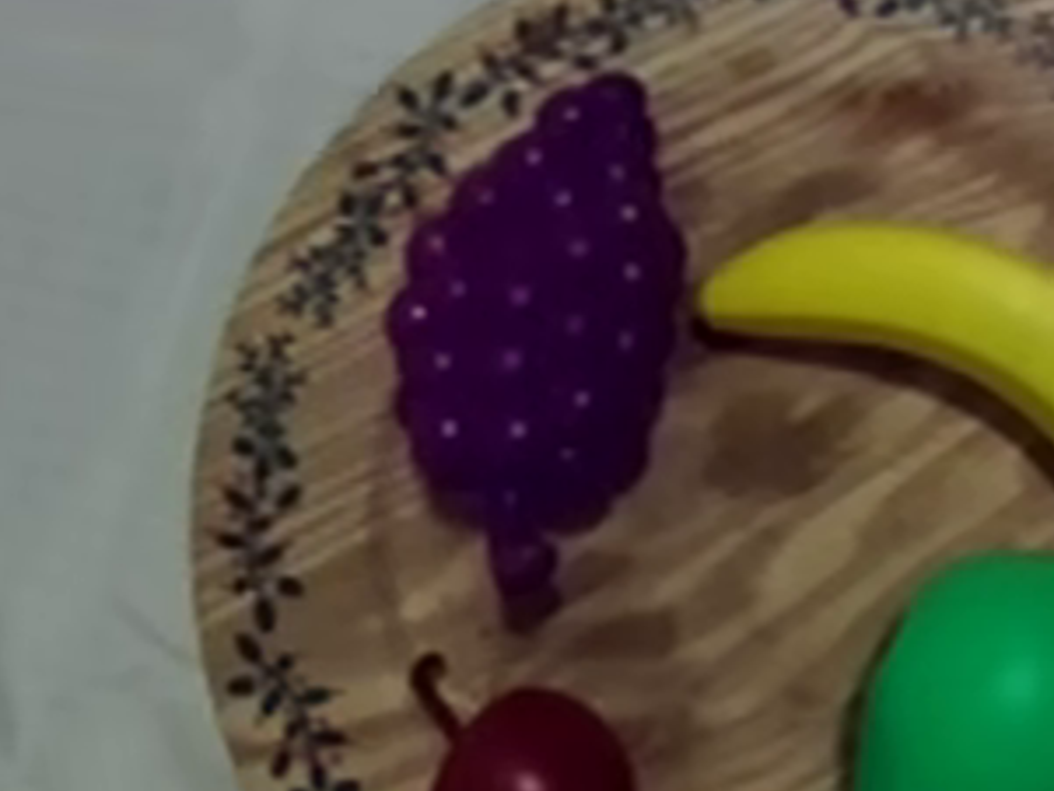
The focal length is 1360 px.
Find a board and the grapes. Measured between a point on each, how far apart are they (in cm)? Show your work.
Board: pixel (803, 523), depth ≈ 33.6 cm
Grapes: pixel (544, 292), depth ≈ 30.8 cm
Difference across the image ≈ 8.6 cm
Depth difference = 33.6 - 30.8 = 2.8 cm
Distance = sqrt(difference across the image^2 + depth difference^2) = sqrt(8.6^2 + 2.8^2) = 9.0 cm
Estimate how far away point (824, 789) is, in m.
0.328
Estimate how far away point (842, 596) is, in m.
0.331
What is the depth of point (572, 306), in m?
0.307
